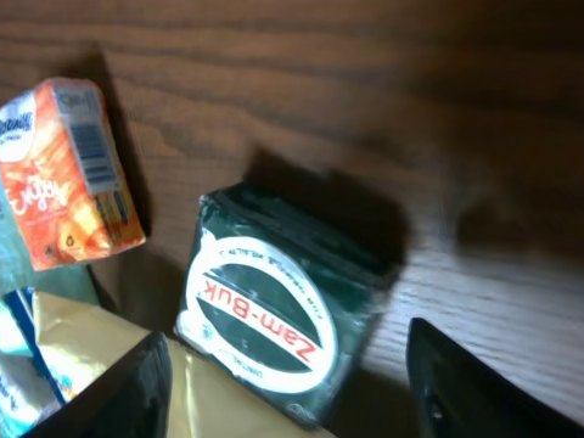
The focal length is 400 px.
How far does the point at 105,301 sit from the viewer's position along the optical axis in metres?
0.21

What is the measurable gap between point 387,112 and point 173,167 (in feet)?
0.29

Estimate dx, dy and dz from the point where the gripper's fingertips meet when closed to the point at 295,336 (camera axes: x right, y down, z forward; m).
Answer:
(0.004, 0.000, 0.020)

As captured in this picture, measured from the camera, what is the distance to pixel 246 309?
12.1 centimetres

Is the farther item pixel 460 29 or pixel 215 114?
pixel 215 114

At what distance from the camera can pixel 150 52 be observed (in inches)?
5.93

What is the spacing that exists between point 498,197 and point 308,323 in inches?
2.40

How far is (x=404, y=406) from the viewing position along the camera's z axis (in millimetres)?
135

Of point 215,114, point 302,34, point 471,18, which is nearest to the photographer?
point 471,18

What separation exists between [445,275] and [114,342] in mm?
126

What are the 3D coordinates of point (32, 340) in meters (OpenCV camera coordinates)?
(-0.123, 0.057, 0.182)

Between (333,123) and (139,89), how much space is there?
0.09 meters

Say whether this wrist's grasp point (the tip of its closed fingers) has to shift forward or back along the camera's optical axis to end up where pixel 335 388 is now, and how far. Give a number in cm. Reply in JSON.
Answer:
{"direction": "forward", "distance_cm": 2.1}

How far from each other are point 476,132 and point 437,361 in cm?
6.1

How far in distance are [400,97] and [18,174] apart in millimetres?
153

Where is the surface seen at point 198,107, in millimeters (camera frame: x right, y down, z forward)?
(-35, -42, 146)

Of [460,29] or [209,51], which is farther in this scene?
[209,51]

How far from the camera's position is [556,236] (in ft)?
0.33

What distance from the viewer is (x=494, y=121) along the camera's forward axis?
0.333ft

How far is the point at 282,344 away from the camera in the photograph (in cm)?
11.8

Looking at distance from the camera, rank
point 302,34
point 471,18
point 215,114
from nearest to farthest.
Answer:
point 471,18, point 302,34, point 215,114

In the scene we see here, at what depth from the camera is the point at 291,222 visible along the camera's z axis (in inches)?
4.87

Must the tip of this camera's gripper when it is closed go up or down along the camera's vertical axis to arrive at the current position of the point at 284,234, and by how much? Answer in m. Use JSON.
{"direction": "up", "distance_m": 0.030}

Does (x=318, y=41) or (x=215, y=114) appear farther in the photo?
(x=215, y=114)

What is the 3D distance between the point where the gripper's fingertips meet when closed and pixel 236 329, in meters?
0.04

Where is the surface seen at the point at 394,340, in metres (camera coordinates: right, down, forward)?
(0.034, 0.040, 0.131)

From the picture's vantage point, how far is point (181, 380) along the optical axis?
14.2cm
